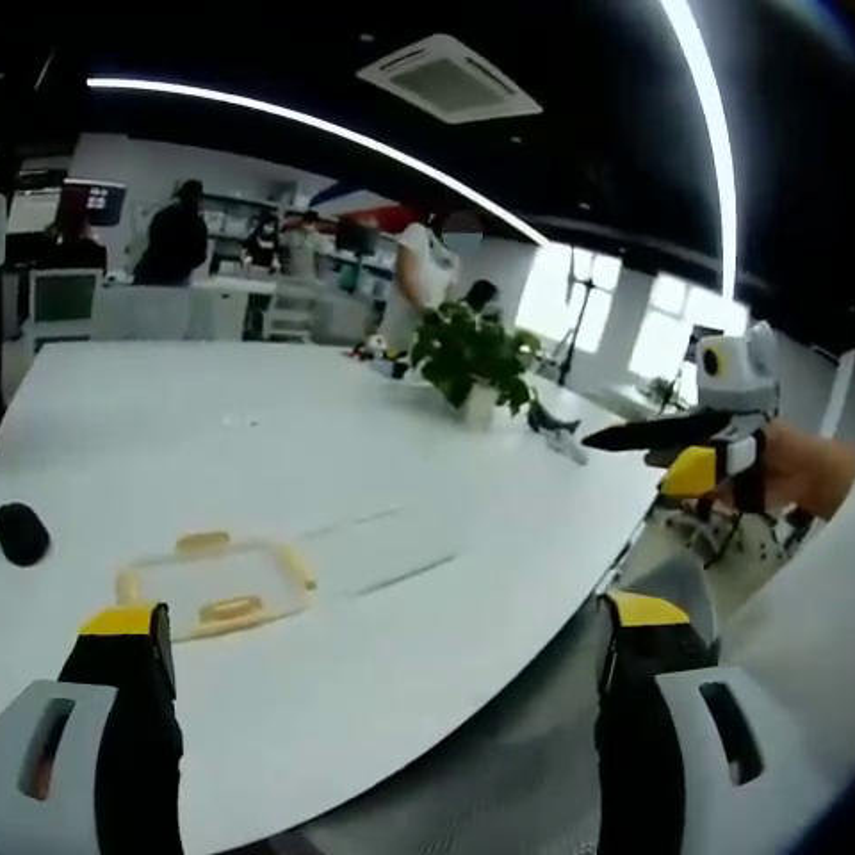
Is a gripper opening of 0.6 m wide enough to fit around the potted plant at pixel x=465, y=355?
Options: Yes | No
Yes
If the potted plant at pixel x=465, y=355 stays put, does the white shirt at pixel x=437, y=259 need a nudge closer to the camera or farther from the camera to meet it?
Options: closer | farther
closer
